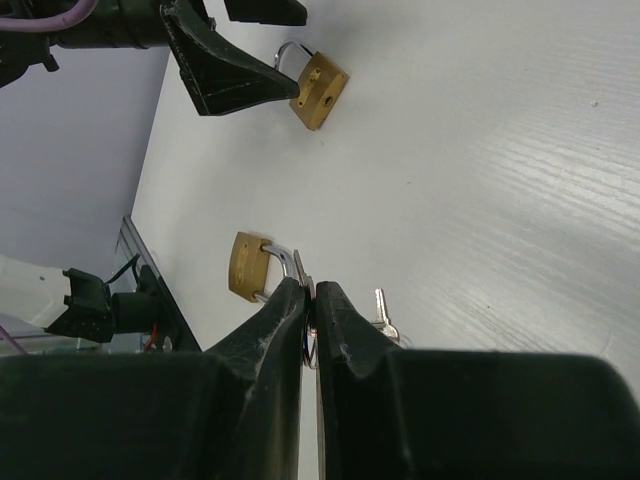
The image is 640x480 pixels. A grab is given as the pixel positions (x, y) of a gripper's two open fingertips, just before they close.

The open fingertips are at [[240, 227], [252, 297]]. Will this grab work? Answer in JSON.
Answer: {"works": false, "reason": "finger_hits_object"}

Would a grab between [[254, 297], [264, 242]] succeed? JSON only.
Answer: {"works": false, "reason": "too_narrow"}

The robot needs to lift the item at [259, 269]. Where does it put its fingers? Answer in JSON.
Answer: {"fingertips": [[246, 306], [260, 226]]}

